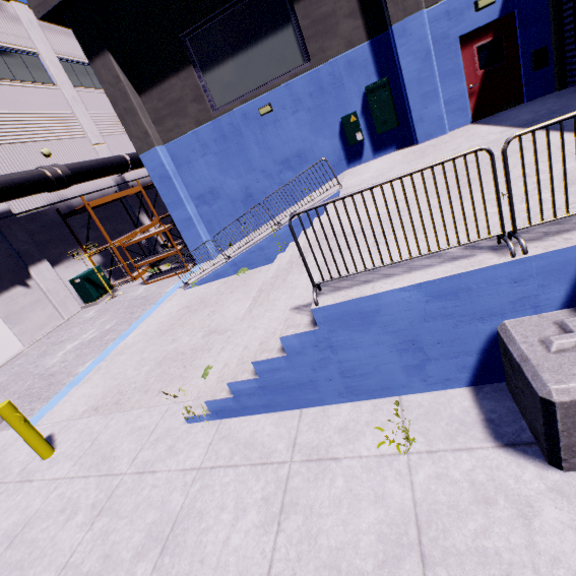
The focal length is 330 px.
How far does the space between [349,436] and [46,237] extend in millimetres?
17534

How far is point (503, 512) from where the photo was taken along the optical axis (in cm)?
254

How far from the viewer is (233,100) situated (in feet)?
39.0

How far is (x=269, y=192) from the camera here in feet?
43.1

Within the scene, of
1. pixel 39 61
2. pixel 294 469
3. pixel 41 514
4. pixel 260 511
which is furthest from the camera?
pixel 39 61

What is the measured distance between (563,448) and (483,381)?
42.0 inches

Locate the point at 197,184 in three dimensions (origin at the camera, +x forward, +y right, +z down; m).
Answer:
(13.55, -3.80, -4.36)

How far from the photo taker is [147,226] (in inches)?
761

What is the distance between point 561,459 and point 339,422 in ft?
6.58

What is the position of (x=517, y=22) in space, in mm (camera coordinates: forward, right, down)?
(9220, 6554, -7576)

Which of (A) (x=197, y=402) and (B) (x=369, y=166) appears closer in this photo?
(A) (x=197, y=402)

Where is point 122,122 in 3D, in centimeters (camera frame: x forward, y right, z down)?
(1244, -643, -644)

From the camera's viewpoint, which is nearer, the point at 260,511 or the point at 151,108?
the point at 260,511

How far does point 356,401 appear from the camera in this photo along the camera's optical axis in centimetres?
404

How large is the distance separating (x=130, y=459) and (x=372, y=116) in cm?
1167

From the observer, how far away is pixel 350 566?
2.60 metres

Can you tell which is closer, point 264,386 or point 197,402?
point 264,386

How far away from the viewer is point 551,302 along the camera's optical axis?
3014mm

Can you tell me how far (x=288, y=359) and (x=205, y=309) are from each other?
583 centimetres

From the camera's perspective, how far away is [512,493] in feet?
8.59

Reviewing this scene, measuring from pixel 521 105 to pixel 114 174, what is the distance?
19484 millimetres

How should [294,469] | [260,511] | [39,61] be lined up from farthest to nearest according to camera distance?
[39,61], [294,469], [260,511]

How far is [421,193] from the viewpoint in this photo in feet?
19.0
